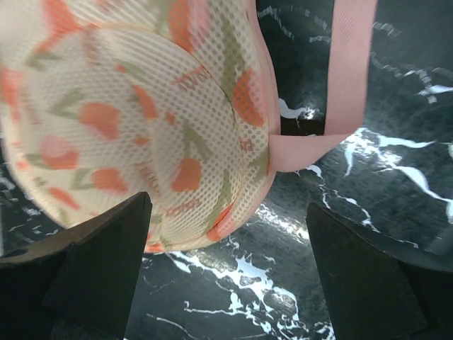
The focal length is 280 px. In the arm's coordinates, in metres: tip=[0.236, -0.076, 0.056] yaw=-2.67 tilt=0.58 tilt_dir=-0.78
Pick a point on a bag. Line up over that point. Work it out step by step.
Bag: pixel (127, 106)
Spot straight below the gripper: (232, 195)
Error right in the picture ~ -0.048 m
Error up in the picture ~ 0.054 m
Picture right, in the arm's axes = (cos(yaw), sin(yaw)) = (cos(-2.67), sin(-2.67)) = (-0.891, -0.454)
Picture up, in the arm's axes = (-sin(yaw), cos(yaw)) = (0.454, -0.891)
Move = error right * picture right + error up * picture up = -0.048 * (-0.891, -0.454) + 0.054 * (0.454, -0.891) = (0.067, -0.026) m
Goal = tip + move = (0.236, -0.076) + (0.067, -0.026) = (0.303, -0.102) m
Length of the move = sqrt(0.067**2 + (-0.026)**2) = 0.072 m
Lined up already (within 0.02 m)? 0.072 >= 0.02, so no
